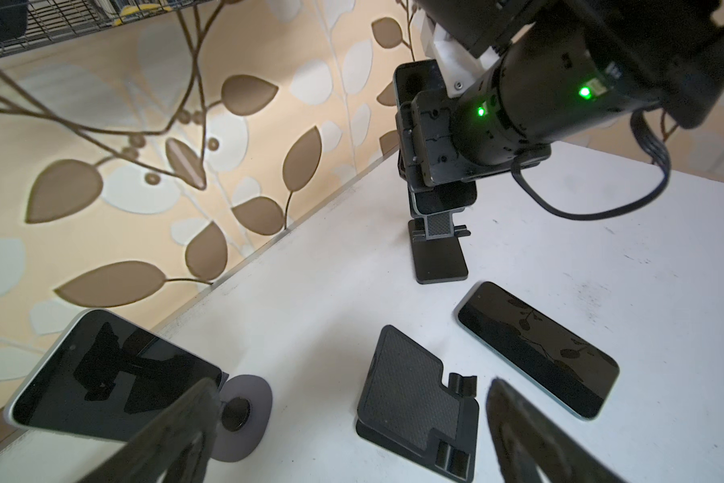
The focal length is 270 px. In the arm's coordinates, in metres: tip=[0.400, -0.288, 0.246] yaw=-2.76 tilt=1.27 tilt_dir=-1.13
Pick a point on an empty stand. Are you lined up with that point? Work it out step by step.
Empty stand: at (420, 397)
Going straight down, the gripper lands: below the image
Gap right in the image ≈ 0.028 m
Gap up in the image ≈ 0.038 m
Image right, in the arm's axes = (cos(yaw), sin(yaw)) = (cos(-2.76), sin(-2.76)) = (-0.928, -0.372)
Image up, in the arm's axes = (-sin(yaw), cos(yaw)) = (0.372, -0.928)
Move = gap right × image right + gap up × image up = 0.028 × (-0.928, -0.372) + 0.038 × (0.372, -0.928) = (-0.012, -0.046) m
Goal = tip + move = (0.400, -0.288) + (-0.012, -0.046) = (0.388, -0.334) m
Distance to move = √((-0.012)² + (-0.046)²) = 0.048 m
Lined up (within 0.02 m)? 0.048 ≥ 0.02, so no
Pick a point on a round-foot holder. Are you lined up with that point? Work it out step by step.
Round-foot holder: at (244, 413)
Going straight down, the gripper lands: below the image
Gap right in the image ≈ -0.171 m
Gap up in the image ≈ 0.063 m
Image right, in the arm's axes = (cos(yaw), sin(yaw)) = (cos(-2.76), sin(-2.76)) = (-0.928, -0.372)
Image up, in the arm's axes = (-sin(yaw), cos(yaw)) = (0.372, -0.928)
Move = gap right × image right + gap up × image up = -0.171 × (-0.928, -0.372) + 0.063 × (0.372, -0.928) = (0.182, 0.005) m
Goal = tip + move = (0.400, -0.288) + (0.182, 0.005) = (0.582, -0.283) m
Distance to move = √(0.182² + 0.005²) = 0.182 m
Lined up (within 0.02 m)? 0.182 ≥ 0.02, so no
